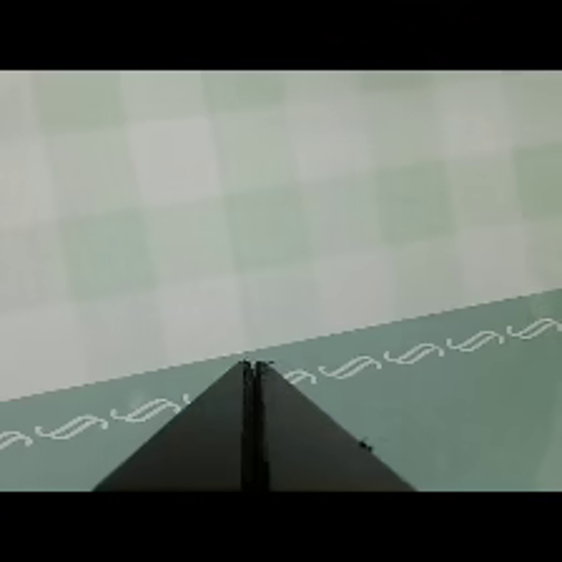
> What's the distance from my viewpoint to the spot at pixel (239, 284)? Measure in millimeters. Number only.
301
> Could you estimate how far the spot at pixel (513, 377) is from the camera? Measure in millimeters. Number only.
328
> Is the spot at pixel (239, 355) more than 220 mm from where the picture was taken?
Yes.
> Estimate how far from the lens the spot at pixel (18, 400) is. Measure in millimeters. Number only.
284
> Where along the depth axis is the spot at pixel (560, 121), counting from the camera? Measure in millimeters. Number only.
329
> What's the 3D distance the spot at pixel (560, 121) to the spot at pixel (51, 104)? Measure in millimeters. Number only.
266
